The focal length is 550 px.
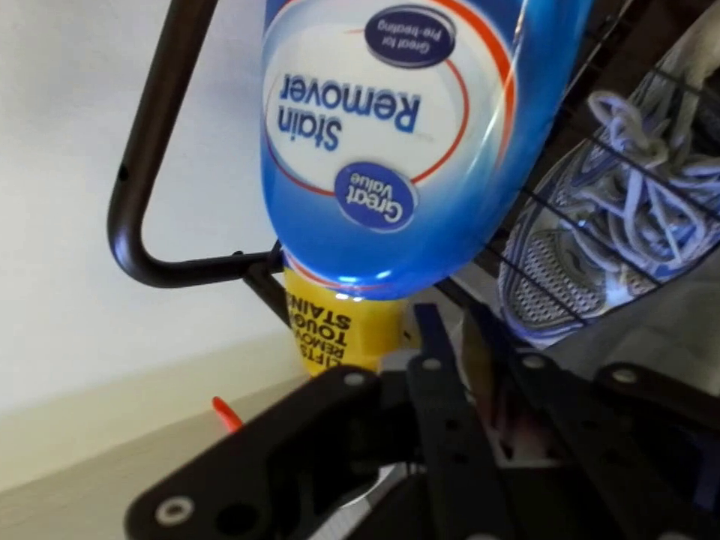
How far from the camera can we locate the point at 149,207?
680 millimetres

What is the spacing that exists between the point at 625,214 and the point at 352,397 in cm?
22.8

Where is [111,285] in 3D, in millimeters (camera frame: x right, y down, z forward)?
(-329, 20, 724)

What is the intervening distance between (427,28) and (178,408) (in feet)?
3.394

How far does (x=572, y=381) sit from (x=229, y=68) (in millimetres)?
601

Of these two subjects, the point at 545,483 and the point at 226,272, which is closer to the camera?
the point at 545,483

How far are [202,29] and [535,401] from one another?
17.0 centimetres

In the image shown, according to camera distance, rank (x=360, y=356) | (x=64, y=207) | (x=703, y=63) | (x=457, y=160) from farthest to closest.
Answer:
(x=64, y=207) > (x=703, y=63) > (x=360, y=356) > (x=457, y=160)

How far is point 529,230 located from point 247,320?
2.507 ft

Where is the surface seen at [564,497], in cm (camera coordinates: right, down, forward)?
(3.3, 3.7, 8.9)

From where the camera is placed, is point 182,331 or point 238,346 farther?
point 238,346

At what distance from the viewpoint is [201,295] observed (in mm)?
881

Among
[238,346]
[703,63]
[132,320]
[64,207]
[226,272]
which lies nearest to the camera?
[703,63]

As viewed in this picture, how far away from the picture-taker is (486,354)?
141mm

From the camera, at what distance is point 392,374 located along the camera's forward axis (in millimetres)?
132

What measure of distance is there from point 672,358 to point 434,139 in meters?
0.091

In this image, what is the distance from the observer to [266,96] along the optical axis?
200mm

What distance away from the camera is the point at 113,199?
226 mm

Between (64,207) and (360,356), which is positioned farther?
(64,207)

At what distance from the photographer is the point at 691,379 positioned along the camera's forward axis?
0.442 ft

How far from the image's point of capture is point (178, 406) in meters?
1.058

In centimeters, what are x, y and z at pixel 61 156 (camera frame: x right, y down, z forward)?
(-30.3, -11.5, 55.5)

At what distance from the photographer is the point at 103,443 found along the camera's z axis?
955 mm
